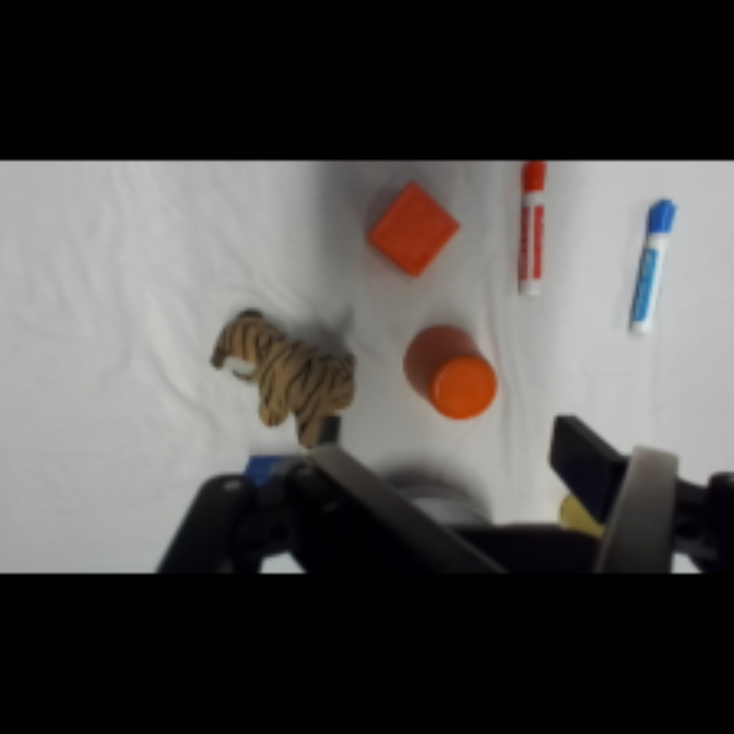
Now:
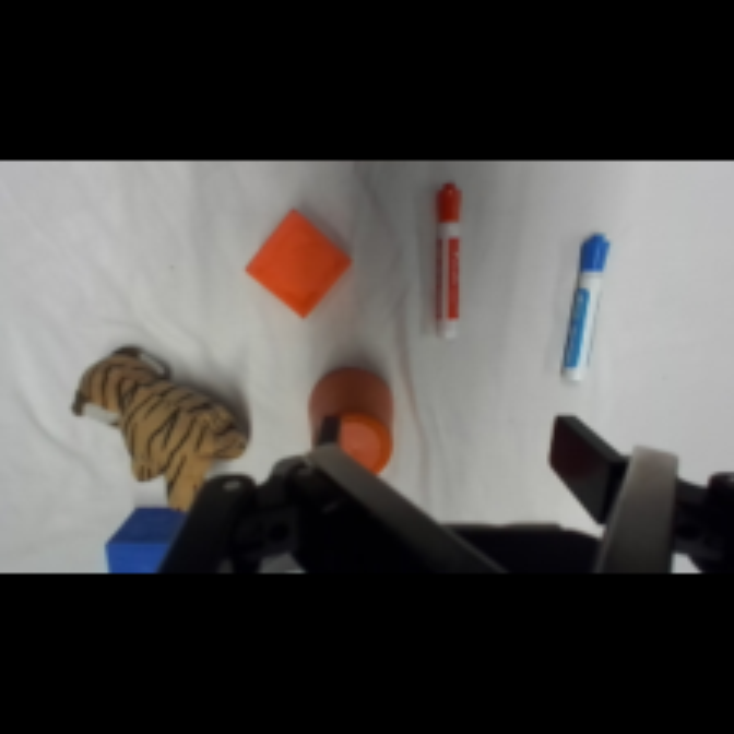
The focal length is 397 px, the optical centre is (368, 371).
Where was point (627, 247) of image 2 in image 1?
[691, 210]
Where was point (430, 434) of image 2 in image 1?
[511, 385]
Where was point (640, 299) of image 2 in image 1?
[702, 258]
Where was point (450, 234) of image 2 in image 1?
[536, 202]
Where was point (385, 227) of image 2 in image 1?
[477, 197]
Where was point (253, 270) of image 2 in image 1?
[374, 237]
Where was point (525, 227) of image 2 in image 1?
[601, 194]
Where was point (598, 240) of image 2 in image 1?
[665, 205]
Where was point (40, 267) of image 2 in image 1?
[177, 240]
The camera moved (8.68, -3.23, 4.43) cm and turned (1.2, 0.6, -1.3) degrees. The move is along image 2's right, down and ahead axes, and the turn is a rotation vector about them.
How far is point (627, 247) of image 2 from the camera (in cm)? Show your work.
In image 1: (691, 210)
Lens distortion: small
Corrected for the turn = (691, 210) rotated by (-1.2, -0.6, 1.3) degrees = (685, 228)
Shift in x = 685 - 627 = 58 px
Pixels from centre = 685 - 368 = 317 px
Depth = (focal length × move right - pixels from centre × move ahead) / shift = (397 × 8.68 - 317 × 4.43) / 58 = (3445.96 - 1404.31) / 58 = 2041.65 / 58 = 35.2 cm
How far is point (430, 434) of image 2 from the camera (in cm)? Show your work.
In image 1: (511, 385)
Lens distortion: small
Corrected for the turn = (511, 385) rotated by (-1.2, -0.6, 1.3) degrees = (506, 396)
Shift in x = 506 - 430 = 76 px
Pixels from centre = 506 - 368 = 138 px
Depth = (focal length × move right - pixels from centre × move ahead) / shift = (397 × 8.68 - 138 × 4.43) / 76 = (3445.96 - 611.34) / 76 = 2834.62 / 76 = 37.3 cm
